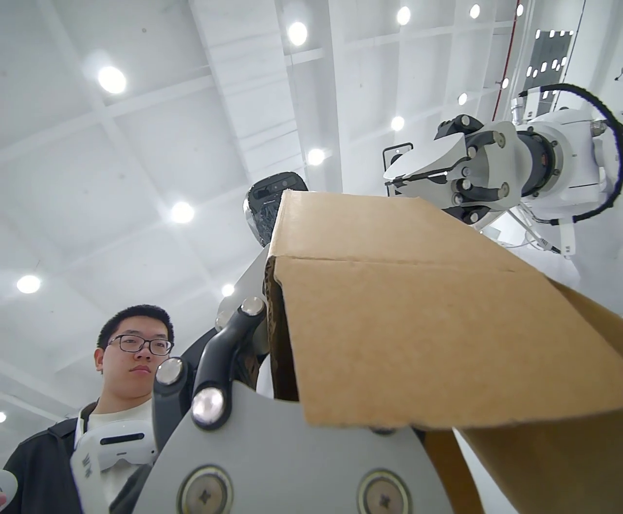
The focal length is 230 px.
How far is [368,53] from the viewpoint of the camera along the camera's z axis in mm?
3487

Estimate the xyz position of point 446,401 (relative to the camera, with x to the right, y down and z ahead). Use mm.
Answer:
(35, 36, 54)

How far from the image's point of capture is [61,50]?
227.5 cm

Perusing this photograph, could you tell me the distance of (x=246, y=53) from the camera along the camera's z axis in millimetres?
2961

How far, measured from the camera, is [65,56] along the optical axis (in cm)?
232.2

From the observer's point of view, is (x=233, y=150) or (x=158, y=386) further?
(x=233, y=150)

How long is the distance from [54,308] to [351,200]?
5436mm

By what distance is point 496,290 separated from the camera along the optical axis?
0.258 ft

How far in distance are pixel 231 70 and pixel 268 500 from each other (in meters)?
3.948

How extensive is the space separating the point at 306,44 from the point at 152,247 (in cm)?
399.7

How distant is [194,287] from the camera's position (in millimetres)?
4465

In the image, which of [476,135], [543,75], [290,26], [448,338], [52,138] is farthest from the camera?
[543,75]

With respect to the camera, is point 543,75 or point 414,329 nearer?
point 414,329

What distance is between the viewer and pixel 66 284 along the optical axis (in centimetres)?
354.3

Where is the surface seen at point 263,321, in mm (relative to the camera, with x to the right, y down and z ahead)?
(-15, 26, 87)

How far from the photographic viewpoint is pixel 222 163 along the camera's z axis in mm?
3651

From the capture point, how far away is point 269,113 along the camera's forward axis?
3478mm

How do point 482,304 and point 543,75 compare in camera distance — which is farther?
point 543,75

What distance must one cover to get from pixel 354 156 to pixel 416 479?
183.32 inches

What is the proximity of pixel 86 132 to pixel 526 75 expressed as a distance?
7.953 metres

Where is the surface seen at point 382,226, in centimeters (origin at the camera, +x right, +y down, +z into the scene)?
(3.8, -1.2, 11.3)

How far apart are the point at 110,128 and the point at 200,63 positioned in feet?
4.636

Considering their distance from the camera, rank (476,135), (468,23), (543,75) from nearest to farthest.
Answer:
(476,135)
(468,23)
(543,75)
